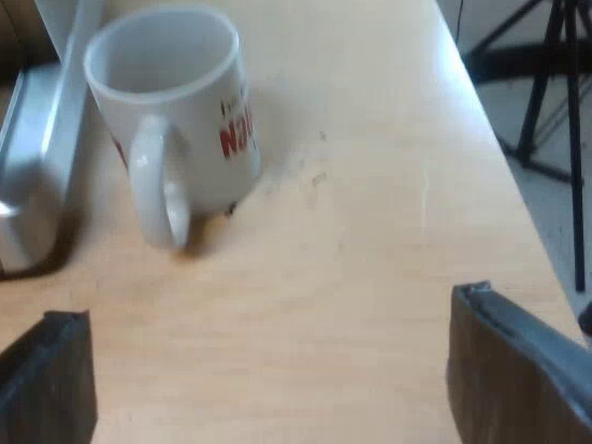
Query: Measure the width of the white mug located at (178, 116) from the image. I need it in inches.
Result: 3.0 in.
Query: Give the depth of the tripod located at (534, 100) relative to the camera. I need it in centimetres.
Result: 132.1 cm.
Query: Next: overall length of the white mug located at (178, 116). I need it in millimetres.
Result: 124 mm.
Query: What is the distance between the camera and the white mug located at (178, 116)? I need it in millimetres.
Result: 327 mm.
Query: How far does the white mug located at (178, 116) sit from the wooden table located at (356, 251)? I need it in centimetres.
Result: 12.2 cm.
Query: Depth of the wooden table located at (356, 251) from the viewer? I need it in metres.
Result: 0.362 m.
